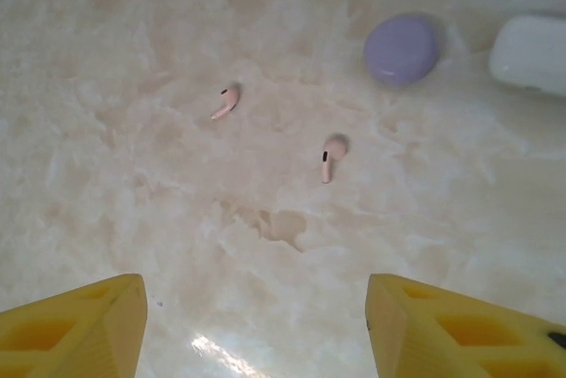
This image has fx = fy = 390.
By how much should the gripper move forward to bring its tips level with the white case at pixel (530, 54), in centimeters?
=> 16.4
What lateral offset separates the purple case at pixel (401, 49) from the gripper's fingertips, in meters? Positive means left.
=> -0.103
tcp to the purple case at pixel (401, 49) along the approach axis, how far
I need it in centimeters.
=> 19.9
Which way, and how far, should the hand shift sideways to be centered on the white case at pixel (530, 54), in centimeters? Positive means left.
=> -16.9
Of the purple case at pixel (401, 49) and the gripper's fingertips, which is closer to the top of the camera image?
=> the purple case at pixel (401, 49)
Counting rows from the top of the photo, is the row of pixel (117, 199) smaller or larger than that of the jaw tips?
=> smaller
